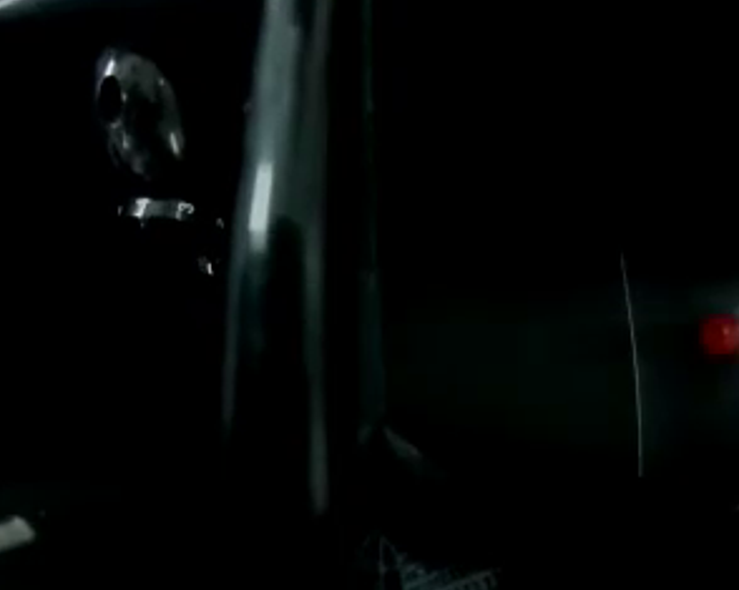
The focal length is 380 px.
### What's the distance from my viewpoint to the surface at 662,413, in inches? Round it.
11

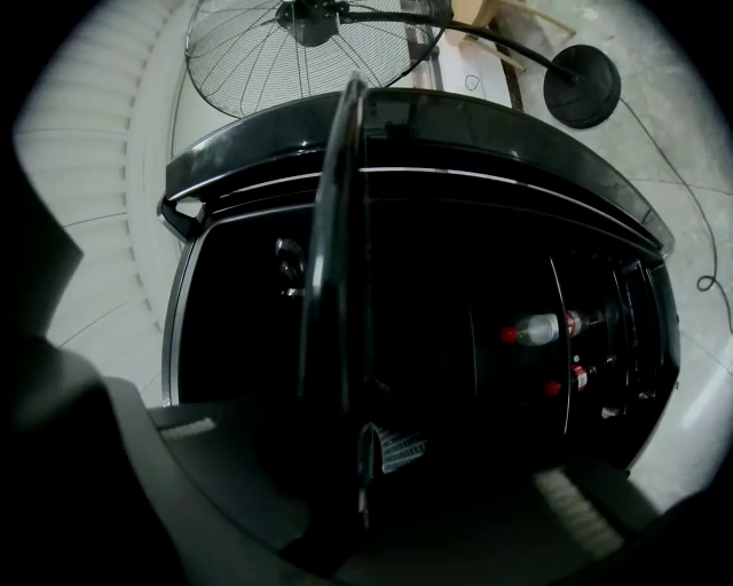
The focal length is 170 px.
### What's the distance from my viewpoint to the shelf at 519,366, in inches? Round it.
12

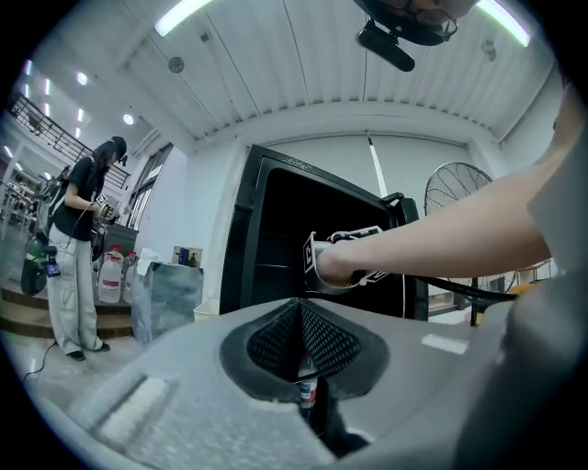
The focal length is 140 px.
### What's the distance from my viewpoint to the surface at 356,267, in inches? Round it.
7

